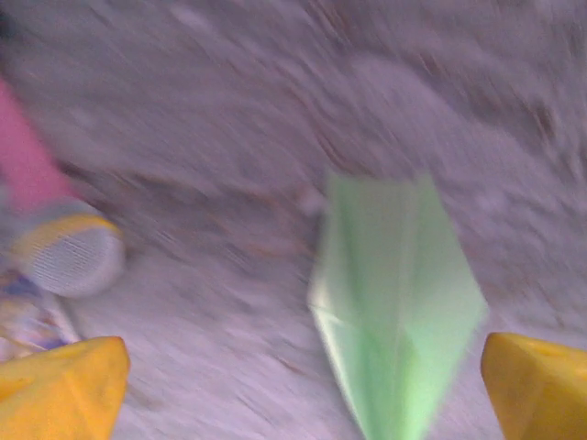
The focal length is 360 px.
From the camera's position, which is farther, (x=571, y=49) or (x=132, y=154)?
(x=571, y=49)

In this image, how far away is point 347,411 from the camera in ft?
0.76

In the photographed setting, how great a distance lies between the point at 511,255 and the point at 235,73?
24.8cm

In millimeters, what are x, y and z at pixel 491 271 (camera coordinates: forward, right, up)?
(258, 139, -37)

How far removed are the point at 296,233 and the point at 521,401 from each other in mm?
185

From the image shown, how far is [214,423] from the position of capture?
0.22 metres

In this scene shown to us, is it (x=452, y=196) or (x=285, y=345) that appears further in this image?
(x=452, y=196)

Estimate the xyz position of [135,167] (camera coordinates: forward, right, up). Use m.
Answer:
(0.256, -0.116, 0.038)

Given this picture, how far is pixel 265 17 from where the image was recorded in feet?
0.95

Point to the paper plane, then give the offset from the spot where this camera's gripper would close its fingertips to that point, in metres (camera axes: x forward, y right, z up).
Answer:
[394, 302], offset (0.155, 0.065, -0.022)

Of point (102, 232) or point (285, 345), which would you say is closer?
point (102, 232)

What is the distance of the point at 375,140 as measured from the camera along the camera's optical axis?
0.27 meters

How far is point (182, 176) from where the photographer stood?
0.842ft

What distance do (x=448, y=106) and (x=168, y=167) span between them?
0.22 metres

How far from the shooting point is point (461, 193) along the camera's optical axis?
0.883ft

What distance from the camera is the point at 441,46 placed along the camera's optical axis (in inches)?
11.69

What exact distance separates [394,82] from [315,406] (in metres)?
0.25

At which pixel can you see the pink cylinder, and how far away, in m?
[27,170], 0.217 m

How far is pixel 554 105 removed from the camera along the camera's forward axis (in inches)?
11.49

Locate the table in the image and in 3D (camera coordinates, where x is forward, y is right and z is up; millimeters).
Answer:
(229,110), at (271, -51, 83)
